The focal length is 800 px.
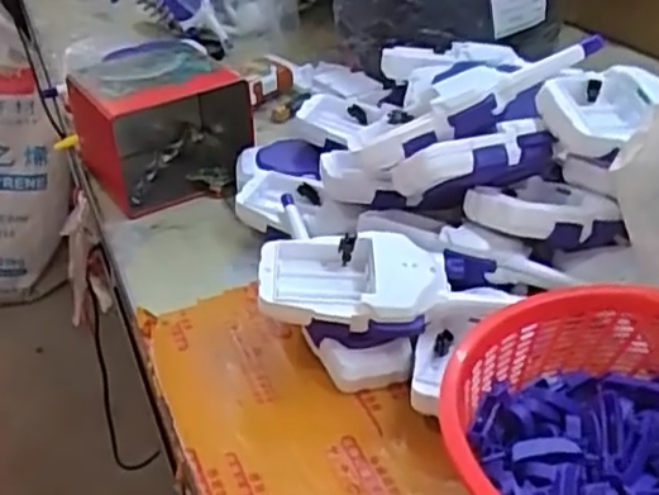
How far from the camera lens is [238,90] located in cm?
68.0

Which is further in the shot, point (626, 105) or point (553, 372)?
point (626, 105)

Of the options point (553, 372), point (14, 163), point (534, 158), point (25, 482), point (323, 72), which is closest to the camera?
point (553, 372)

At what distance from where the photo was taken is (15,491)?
49.71 inches

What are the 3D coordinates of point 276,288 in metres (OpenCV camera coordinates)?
(-0.032, 0.025, 0.481)

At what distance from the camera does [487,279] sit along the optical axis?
19.92 inches

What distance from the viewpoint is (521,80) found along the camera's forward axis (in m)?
0.519

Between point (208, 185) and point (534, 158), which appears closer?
point (534, 158)

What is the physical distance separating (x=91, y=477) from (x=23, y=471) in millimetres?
123

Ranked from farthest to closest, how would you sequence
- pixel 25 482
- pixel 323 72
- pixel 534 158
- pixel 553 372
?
pixel 25 482 → pixel 323 72 → pixel 534 158 → pixel 553 372

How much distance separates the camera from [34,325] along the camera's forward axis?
5.435ft

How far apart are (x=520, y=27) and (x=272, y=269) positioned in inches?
17.08

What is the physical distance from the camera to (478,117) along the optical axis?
0.511 m

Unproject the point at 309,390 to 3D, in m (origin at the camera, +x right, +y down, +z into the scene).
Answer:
(-0.013, 0.087, 0.484)

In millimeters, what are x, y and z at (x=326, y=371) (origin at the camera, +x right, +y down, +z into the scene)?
(-2, 77, 496)

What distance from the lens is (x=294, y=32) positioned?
92.2cm

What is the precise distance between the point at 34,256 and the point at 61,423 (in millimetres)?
425

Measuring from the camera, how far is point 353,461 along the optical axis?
0.434 meters

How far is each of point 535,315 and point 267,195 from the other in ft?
0.837

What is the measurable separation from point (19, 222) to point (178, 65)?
1001 mm

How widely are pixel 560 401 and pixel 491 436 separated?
53mm

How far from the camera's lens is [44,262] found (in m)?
1.576
